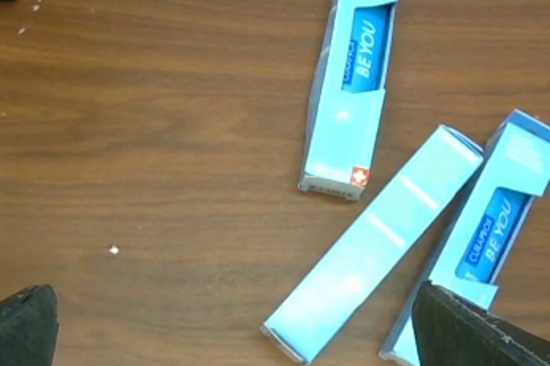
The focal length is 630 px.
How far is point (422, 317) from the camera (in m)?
0.143
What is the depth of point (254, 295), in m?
0.376
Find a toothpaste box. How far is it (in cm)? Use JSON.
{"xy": [347, 87], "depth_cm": 37.9}
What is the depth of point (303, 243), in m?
0.385
